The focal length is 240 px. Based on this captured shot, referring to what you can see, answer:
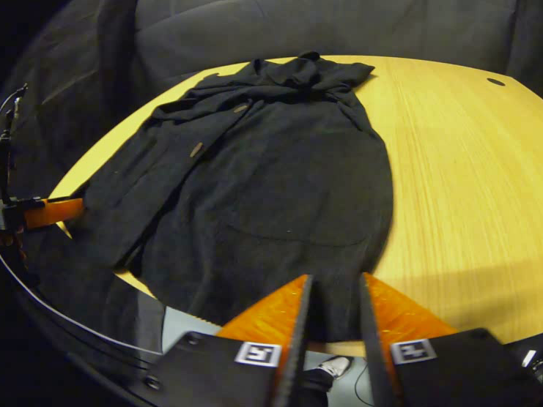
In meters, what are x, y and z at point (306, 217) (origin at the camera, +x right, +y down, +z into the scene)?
(0.025, 0.011, 0.171)

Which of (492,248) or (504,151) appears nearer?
(492,248)

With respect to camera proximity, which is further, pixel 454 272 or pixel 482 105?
pixel 482 105

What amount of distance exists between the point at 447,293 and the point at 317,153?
0.569 ft

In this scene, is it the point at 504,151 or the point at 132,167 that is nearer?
the point at 504,151

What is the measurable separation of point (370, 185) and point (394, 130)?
11.6 centimetres

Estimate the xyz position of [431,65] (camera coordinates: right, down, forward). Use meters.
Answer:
(0.409, -0.443, 0.449)

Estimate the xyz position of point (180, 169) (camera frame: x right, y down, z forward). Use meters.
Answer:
(-0.095, -0.039, 0.233)

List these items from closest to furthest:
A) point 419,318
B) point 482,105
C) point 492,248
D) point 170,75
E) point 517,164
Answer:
1. point 419,318
2. point 492,248
3. point 517,164
4. point 482,105
5. point 170,75

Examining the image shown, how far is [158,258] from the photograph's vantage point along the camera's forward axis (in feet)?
0.567

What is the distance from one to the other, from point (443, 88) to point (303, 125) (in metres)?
0.325

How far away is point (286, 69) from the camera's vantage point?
366 mm

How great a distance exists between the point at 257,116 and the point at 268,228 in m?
0.171

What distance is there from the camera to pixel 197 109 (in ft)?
1.134

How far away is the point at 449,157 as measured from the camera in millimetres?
191

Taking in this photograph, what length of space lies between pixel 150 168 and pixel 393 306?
0.283 metres

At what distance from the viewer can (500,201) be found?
13.8 centimetres

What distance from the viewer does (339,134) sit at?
0.771 feet

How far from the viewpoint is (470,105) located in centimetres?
26.3

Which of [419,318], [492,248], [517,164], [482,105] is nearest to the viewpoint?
[419,318]

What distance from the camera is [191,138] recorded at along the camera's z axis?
0.276m

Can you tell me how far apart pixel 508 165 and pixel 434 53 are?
640 millimetres

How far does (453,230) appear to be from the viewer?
13.8cm
